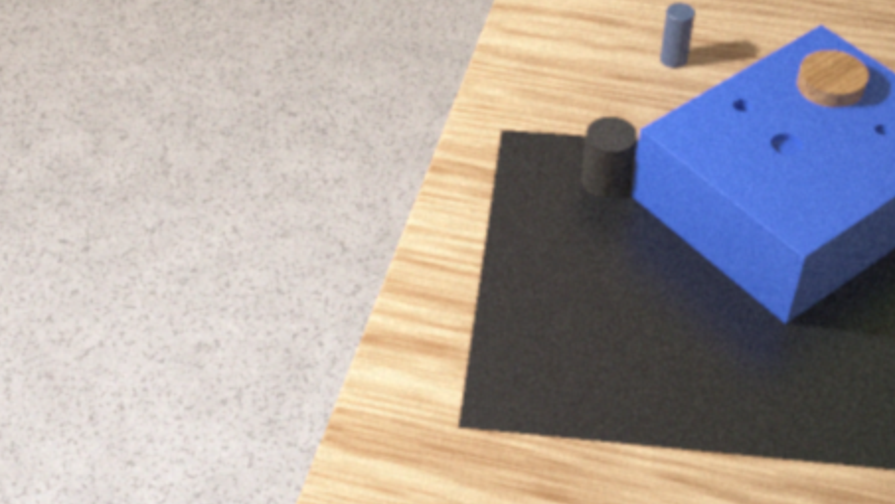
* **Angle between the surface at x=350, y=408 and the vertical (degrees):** 89 degrees
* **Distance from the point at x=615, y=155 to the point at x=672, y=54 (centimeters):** 13.3 centimetres
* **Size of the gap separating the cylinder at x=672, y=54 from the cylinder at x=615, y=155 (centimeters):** 10.2 centimetres
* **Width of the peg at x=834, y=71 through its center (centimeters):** 4.0 centimetres
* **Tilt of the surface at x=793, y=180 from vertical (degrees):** 90 degrees
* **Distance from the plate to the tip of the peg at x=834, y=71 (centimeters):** 1.1 centimetres
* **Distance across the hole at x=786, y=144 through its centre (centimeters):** 1.8 centimetres
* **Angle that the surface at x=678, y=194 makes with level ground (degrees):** 90 degrees
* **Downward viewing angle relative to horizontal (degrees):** 48 degrees
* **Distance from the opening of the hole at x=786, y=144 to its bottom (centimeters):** 0.5 centimetres
